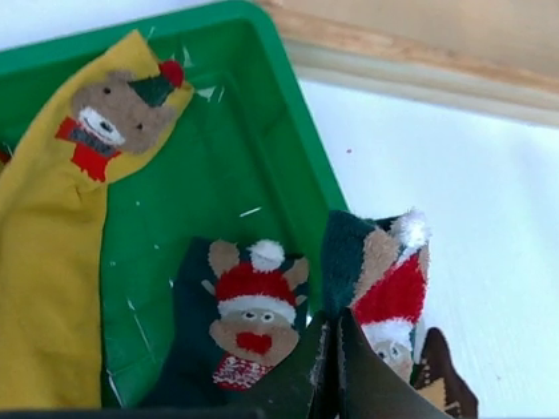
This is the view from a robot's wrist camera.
Compute the depth of the spot at [188, 185] in camera coordinates.
Answer: about 0.321m
what depth is the spot at [244, 43] at
Answer: about 0.297m
Depth to the spot at [256, 326], please.
Answer: about 0.297m
Depth reading at the spot at [147, 358]?
Answer: about 0.298m
How far back from the lens is the spot at [212, 184]?
Answer: about 0.324m
What depth does the camera see the spot at [312, 158] at?
Answer: about 0.280m
